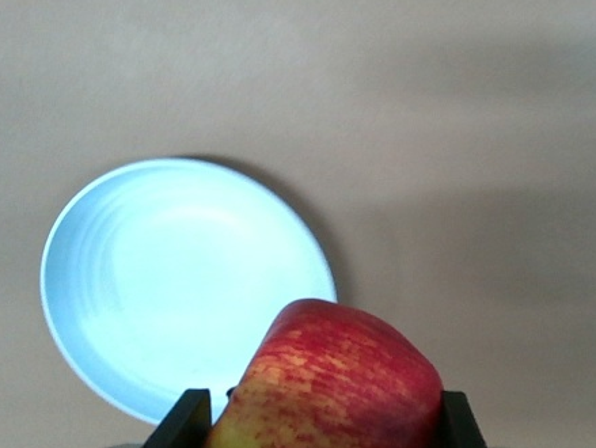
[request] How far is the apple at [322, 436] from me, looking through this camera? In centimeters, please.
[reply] I'd say 12.0 centimeters.
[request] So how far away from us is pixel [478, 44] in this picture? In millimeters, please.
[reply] Its depth is about 305 millimeters.
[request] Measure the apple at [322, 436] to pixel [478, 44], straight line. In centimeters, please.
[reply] Roughly 26.3 centimeters.
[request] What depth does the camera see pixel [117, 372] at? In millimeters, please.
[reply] I'd say 397 millimeters.
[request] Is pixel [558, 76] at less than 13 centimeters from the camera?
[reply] No.
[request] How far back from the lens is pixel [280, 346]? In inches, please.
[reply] About 5.4 inches.
